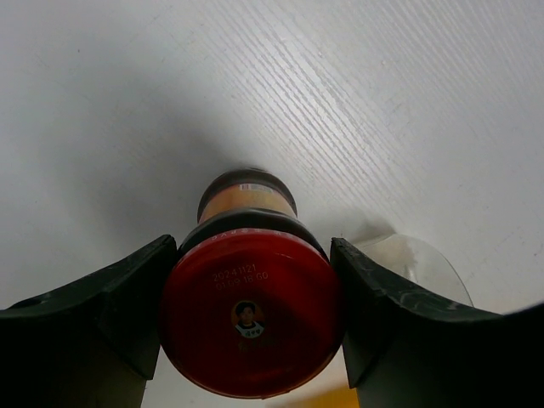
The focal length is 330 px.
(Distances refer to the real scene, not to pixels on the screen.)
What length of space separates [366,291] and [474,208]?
211 millimetres

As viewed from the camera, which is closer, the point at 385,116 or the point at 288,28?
the point at 288,28

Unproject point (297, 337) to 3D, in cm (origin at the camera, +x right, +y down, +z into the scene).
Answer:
(1.0, 4.2, 10.9)

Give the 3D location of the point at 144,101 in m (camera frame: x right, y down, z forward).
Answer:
(-0.078, -0.069, 0.216)

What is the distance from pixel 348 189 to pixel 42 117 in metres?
0.212

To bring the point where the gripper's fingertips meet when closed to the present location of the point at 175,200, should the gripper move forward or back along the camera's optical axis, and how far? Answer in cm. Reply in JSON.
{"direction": "forward", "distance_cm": 8.6}

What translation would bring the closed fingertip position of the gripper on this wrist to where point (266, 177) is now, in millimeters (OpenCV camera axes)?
(6, -37, 78)

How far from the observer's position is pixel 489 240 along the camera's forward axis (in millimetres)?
267

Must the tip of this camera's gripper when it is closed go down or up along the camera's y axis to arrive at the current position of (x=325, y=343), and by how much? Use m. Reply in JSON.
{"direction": "down", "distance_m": 0.029}

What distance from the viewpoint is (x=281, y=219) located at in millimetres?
119

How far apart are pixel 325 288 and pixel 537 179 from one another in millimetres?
247

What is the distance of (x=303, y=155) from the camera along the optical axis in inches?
9.24

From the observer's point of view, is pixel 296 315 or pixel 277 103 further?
pixel 277 103

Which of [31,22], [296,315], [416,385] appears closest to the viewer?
[416,385]

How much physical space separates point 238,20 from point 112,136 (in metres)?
0.110

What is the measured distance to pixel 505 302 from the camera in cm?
28.6

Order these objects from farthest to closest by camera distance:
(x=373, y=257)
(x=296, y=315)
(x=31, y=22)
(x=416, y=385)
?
(x=373, y=257), (x=31, y=22), (x=296, y=315), (x=416, y=385)

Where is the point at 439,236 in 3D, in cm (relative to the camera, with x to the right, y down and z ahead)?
(13.7, 2.3, 26.2)

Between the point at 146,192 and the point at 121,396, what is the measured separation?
0.519 feet

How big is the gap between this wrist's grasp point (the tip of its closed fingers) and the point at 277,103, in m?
0.114

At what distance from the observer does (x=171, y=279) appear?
0.105 metres

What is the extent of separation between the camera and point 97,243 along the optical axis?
0.785ft

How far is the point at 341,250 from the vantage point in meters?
0.126

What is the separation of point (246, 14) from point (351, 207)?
149mm

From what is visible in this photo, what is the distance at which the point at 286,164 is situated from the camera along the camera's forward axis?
0.235 meters

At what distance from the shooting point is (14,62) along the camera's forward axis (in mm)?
203

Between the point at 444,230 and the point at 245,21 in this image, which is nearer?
the point at 245,21
